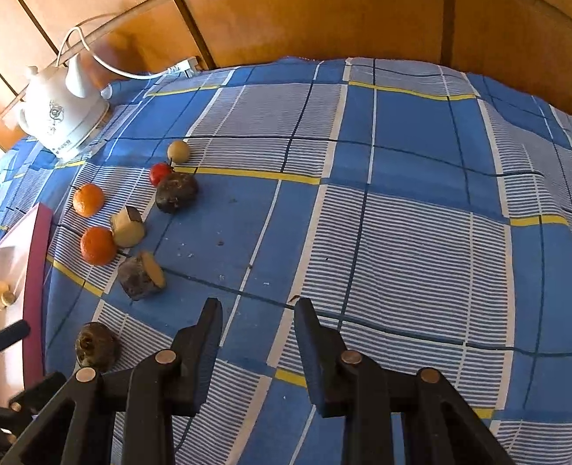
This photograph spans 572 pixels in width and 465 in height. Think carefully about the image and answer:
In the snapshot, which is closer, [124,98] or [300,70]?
[300,70]

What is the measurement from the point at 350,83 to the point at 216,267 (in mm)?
255

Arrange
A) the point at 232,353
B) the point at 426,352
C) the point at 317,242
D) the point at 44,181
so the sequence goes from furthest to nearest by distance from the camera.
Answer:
the point at 44,181 > the point at 317,242 > the point at 232,353 > the point at 426,352

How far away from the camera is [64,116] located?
29.6 centimetres

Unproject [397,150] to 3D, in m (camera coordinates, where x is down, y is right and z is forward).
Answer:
(-0.073, 0.103, 0.222)

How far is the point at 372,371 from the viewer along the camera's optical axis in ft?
0.232

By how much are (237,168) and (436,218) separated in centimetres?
18.2

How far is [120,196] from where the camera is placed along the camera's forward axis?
0.876 feet

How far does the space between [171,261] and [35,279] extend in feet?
0.670

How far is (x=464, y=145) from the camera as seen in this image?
0.697 ft

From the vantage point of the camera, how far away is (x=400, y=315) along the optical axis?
0.161 m

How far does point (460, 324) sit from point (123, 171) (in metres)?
0.373

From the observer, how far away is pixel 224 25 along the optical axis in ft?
1.030

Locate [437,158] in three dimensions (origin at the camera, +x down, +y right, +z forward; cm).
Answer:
(-6.6, 13.9, 21.2)

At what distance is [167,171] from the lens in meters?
0.246

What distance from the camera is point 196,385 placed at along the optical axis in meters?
0.064

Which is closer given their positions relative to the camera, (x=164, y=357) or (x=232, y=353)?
(x=164, y=357)

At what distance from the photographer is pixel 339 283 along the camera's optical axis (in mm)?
181

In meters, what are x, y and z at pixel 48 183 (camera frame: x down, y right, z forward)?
(-0.092, -0.428, 0.342)

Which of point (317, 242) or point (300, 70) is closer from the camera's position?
point (317, 242)

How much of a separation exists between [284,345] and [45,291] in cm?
28.9

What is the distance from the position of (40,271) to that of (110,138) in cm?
22.5

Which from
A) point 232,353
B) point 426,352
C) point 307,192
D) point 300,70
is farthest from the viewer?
point 300,70
